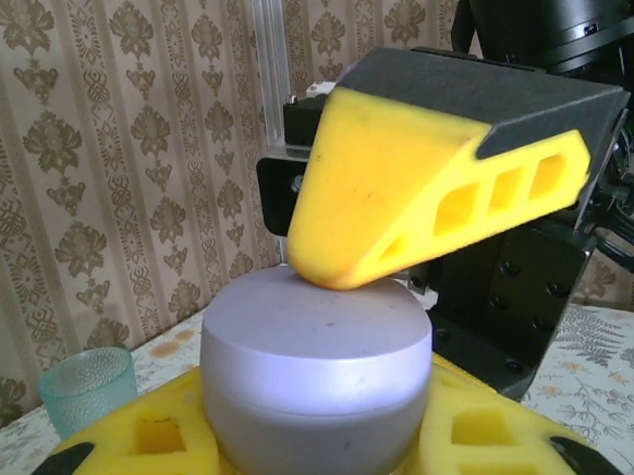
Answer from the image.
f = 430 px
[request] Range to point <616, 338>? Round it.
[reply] approximately 52 cm
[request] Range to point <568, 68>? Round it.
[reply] approximately 17 cm
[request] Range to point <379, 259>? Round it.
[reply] approximately 7 cm
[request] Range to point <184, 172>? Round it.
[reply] approximately 67 cm
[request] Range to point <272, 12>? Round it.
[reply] approximately 78 cm
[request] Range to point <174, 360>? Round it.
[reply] approximately 57 cm
